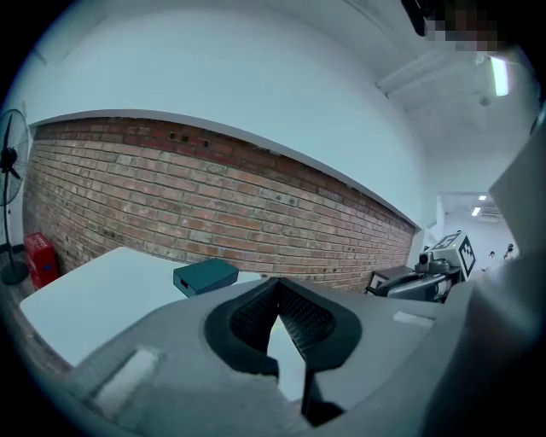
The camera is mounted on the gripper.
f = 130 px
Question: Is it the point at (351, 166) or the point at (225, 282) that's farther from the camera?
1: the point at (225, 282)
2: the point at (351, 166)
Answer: 2: the point at (351, 166)

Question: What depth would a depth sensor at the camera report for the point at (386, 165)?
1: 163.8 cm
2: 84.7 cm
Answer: 2: 84.7 cm

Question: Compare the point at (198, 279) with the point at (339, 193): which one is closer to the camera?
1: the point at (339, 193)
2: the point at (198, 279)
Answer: 2: the point at (198, 279)

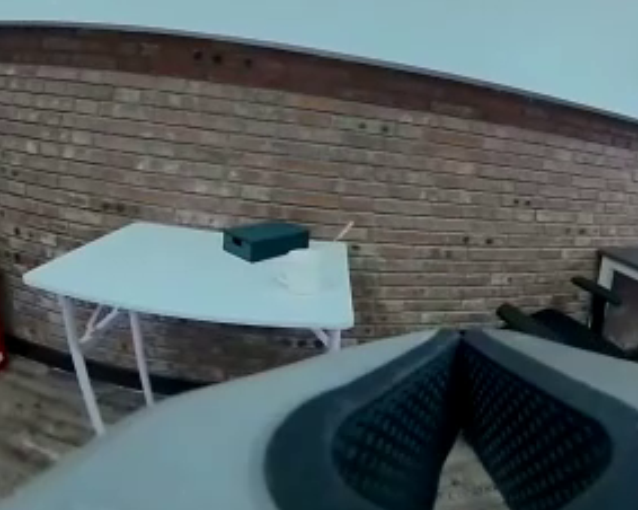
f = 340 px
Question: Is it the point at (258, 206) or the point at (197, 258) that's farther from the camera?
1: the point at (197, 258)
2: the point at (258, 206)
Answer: 2: the point at (258, 206)

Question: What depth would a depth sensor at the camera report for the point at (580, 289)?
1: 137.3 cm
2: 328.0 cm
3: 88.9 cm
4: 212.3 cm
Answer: 1: 137.3 cm

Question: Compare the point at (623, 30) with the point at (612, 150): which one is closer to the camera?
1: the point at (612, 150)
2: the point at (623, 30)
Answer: 2: the point at (623, 30)

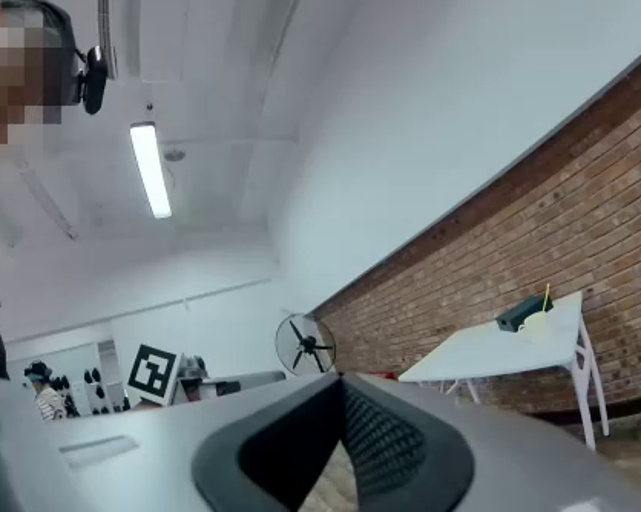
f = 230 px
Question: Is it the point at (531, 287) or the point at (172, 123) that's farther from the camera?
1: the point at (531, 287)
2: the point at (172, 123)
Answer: 2: the point at (172, 123)

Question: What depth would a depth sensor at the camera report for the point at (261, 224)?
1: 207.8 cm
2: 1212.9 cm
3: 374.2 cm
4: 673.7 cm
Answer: 3: 374.2 cm

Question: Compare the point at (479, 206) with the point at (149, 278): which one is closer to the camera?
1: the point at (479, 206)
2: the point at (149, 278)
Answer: 1: the point at (479, 206)

